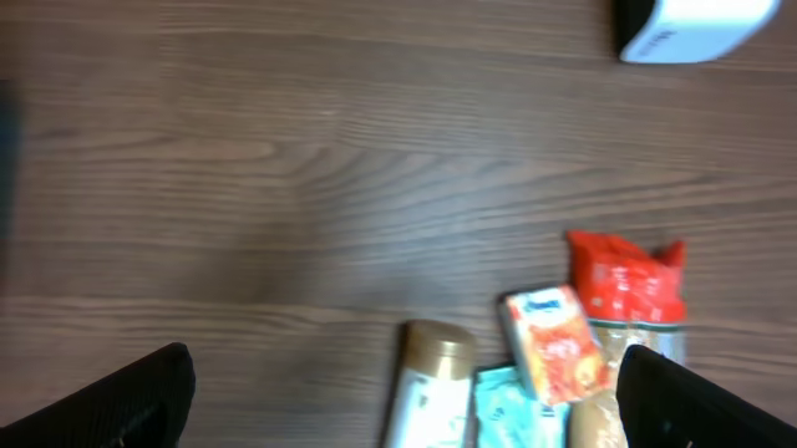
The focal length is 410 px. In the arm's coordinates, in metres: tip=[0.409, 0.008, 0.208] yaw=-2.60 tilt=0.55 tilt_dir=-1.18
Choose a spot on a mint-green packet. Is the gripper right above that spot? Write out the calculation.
Mint-green packet: pixel (521, 423)
Going straight down, the gripper lands at: (370, 294)
Error right in the image ≈ 0.108 m
Error up in the image ≈ -0.090 m
Image right, in the arm's axes = (cos(yaw), sin(yaw)) = (cos(-2.60), sin(-2.60)) = (-0.857, -0.516)
Image up, in the arm's axes = (-sin(yaw), cos(yaw)) = (0.516, -0.857)
Move = error right × image right + error up × image up = 0.108 × (-0.857, -0.516) + (-0.090) × (0.516, -0.857) = (-0.139, 0.021) m
New position = tip + move = (0.409, 0.008) + (-0.139, 0.021) = (0.270, 0.029) m
Length of the move = √((-0.139)² + 0.021²) = 0.141 m
Lined up (within 0.02 m)? 0.141 ≥ 0.02, so no
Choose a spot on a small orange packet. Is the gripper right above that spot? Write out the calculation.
Small orange packet: pixel (552, 341)
Going straight down, the gripper lands at: (370, 294)
Error right in the image ≈ 0.126 m
Error up in the image ≈ -0.029 m
Image right, in the arm's axes = (cos(yaw), sin(yaw)) = (cos(-2.60), sin(-2.60)) = (-0.857, -0.516)
Image up, in the arm's axes = (-sin(yaw), cos(yaw)) = (0.516, -0.857)
Move = error right × image right + error up × image up = 0.126 × (-0.857, -0.516) + (-0.029) × (0.516, -0.857) = (-0.123, -0.040) m
New position = tip + move = (0.409, 0.008) + (-0.123, -0.040) = (0.286, -0.032) m
Length of the move = √((-0.123)² + (-0.040)²) = 0.129 m
Lined up (within 0.02 m)? 0.129 ≥ 0.02, so no
